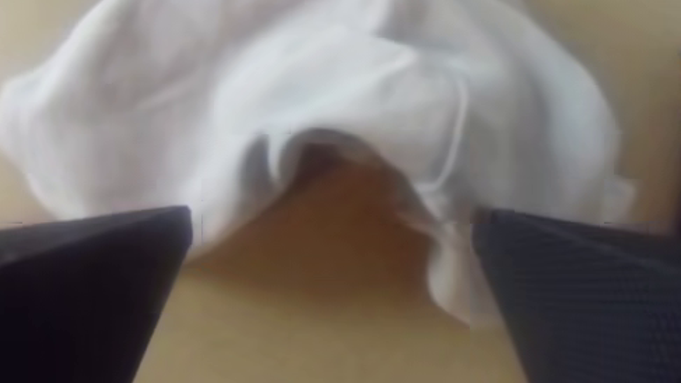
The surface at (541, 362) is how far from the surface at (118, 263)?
approx. 84 mm
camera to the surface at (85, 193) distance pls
approx. 161 mm
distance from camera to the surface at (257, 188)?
approx. 152 mm
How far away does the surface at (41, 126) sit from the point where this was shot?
approx. 158 mm
